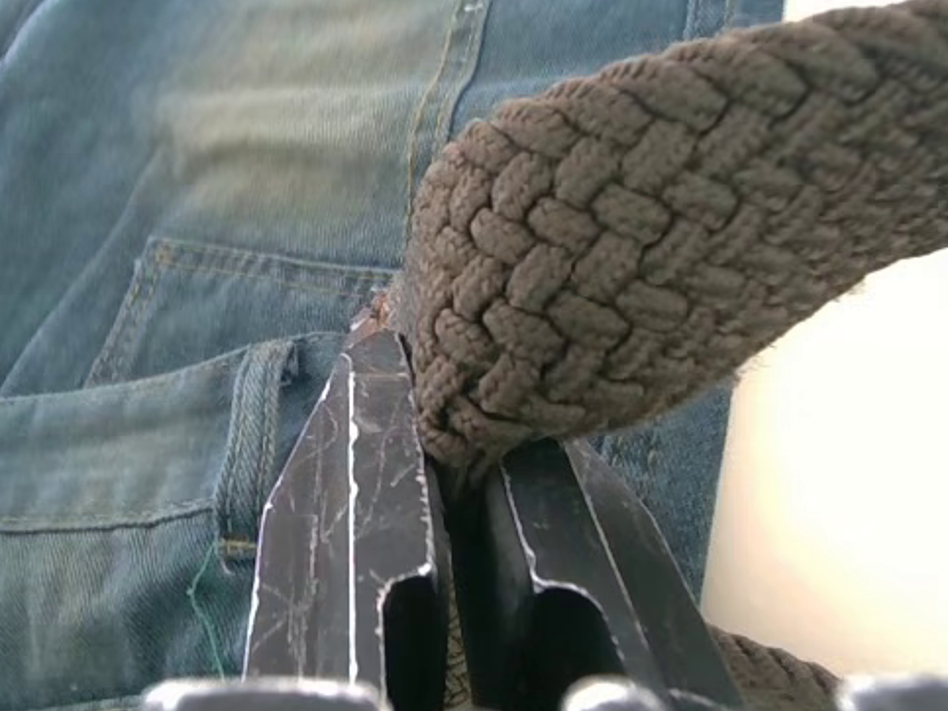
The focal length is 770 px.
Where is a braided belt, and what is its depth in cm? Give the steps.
Position in the image: (670, 252)
Edge pixels: (660, 51), (752, 353)
Apparent size = sqrt((752 - 660)^2 + (353 - 51)^2) = 316 px
Real size: about 2.8 cm
Depth = focal length * real size / apparent size = 770 * 2.8 / 316 = 6.8 cm
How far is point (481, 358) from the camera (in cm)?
6.6
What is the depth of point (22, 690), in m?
0.183
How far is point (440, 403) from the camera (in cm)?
6.8
